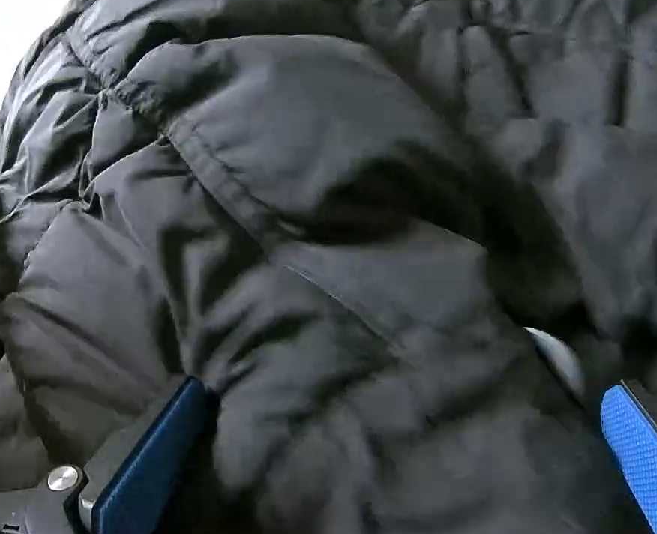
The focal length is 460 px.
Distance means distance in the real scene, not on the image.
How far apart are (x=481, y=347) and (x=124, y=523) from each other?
85 millimetres

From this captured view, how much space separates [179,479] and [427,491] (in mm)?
55

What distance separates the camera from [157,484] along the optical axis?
0.276 feet

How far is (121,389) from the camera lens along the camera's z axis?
0.384 feet

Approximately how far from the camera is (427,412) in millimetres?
95

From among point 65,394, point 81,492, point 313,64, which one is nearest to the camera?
point 81,492

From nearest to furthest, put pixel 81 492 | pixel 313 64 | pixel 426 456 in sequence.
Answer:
pixel 81 492, pixel 426 456, pixel 313 64

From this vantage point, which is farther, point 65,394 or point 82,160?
point 82,160

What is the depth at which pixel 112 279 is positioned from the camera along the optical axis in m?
0.13

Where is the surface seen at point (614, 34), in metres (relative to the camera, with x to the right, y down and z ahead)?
(0.160, -0.135, 0.205)

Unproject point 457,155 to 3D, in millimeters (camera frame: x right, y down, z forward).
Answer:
(39, -34, 135)

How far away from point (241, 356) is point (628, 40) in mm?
259

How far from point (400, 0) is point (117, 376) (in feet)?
0.81

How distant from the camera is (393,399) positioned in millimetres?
98

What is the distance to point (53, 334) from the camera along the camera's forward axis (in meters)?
0.12

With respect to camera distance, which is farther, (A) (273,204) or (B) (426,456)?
(A) (273,204)

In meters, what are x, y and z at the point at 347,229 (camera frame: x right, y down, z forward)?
(0.005, -0.010, 0.122)

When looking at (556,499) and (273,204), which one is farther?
(273,204)

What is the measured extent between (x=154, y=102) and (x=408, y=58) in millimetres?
137

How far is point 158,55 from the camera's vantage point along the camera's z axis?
15.5 centimetres

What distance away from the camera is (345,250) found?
4.68 inches

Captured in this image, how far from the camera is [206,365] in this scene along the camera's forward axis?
11.3 centimetres

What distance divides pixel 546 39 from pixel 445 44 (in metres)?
0.06
